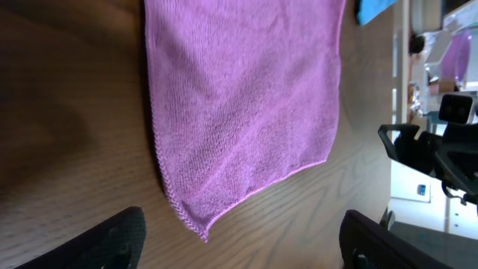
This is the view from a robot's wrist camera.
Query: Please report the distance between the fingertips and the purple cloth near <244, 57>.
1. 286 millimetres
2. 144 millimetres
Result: 2
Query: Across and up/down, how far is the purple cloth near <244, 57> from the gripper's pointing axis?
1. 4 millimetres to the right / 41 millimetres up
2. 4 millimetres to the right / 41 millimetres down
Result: 1
